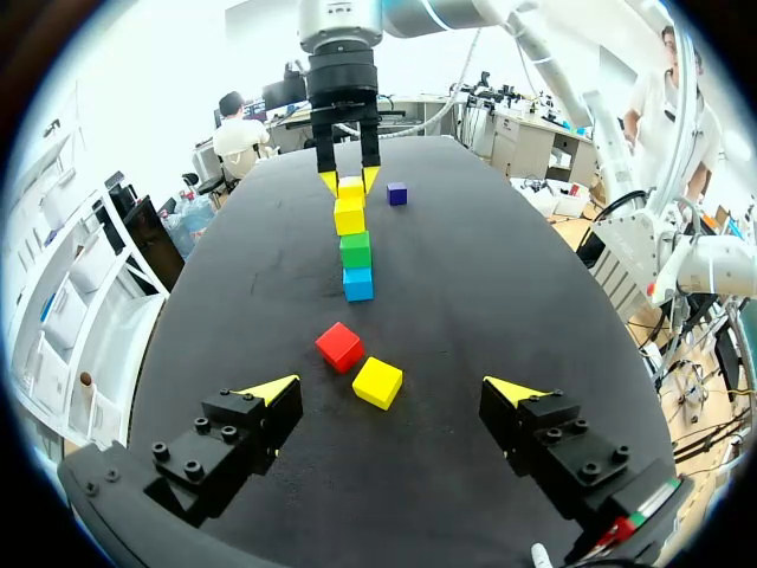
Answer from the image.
the purple cube at pixel (395, 189) is the destination; in depth from the camera, the red cube at pixel (340, 346) goes farther
The green cube at pixel (356, 245) is the target; the vertical direction the red cube at pixel (340, 346) needs to travel in the image is up.
the depth move for the green cube at pixel (356, 245) to reach the purple cube at pixel (395, 189), relative to the camera, is farther
